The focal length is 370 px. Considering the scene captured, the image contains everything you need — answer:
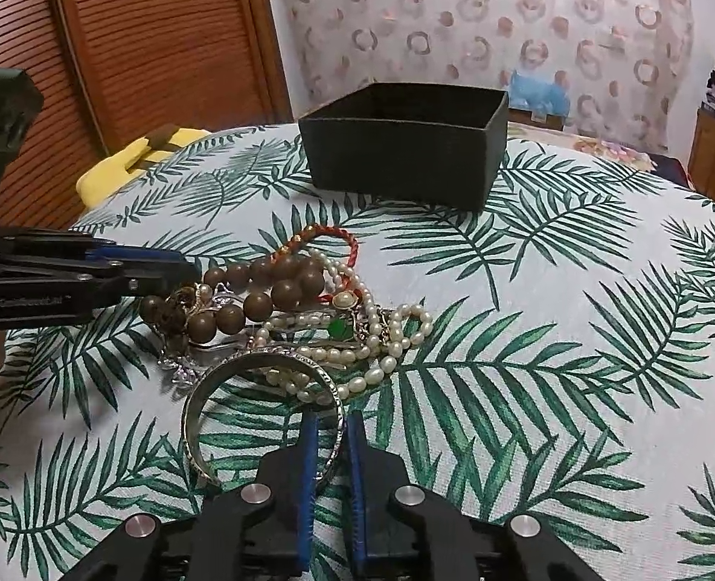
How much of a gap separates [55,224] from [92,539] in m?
0.914

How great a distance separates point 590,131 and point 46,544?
7.588ft

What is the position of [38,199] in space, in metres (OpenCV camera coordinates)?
(-0.748, -0.246, 0.626)

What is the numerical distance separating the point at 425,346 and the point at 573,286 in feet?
0.292

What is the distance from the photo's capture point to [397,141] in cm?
21.6

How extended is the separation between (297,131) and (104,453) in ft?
1.225

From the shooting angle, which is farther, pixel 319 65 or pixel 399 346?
pixel 319 65

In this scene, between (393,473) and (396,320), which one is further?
(396,320)

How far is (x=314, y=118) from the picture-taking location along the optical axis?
251mm

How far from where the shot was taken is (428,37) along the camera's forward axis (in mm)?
1688

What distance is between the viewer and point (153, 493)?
111mm

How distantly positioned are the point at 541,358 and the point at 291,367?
10.2cm

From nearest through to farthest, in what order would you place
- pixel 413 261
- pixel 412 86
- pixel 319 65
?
pixel 413 261 < pixel 412 86 < pixel 319 65

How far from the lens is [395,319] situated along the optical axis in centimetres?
15.9

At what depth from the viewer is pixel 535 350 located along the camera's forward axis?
0.470 ft

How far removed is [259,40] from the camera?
1154mm

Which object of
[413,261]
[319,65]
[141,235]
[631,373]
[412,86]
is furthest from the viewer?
[319,65]

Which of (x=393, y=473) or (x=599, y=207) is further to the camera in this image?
(x=599, y=207)

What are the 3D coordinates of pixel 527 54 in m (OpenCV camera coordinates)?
(0.918, -1.280, 1.544)

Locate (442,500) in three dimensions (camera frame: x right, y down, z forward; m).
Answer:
(0.020, 0.046, 0.072)

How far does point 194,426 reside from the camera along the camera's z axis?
0.427ft

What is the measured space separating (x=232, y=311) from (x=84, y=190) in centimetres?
62.2

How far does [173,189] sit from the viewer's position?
1.093 ft
